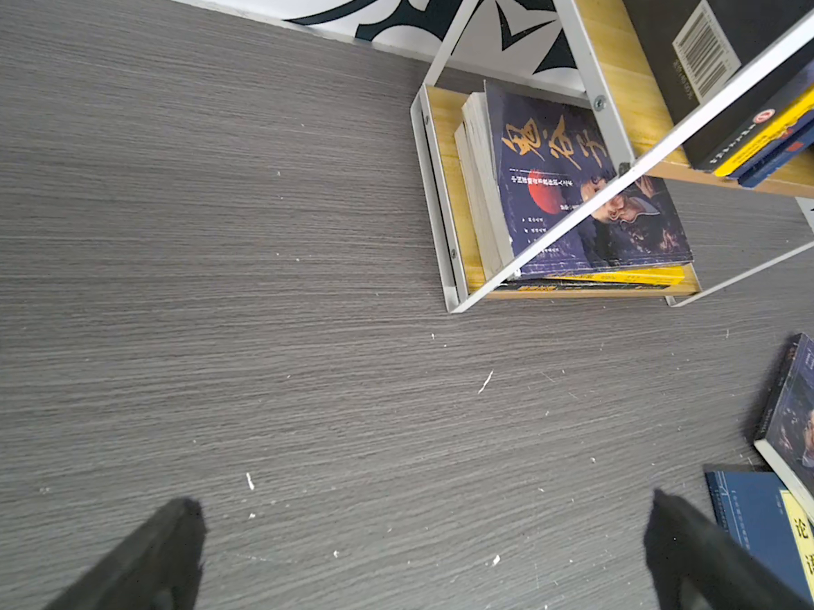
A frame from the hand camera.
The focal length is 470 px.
How far to the left or right of where the gripper is pointing is the cover at (551, 156)?
(A) left by 11 centimetres
(B) right by 11 centimetres
-> B
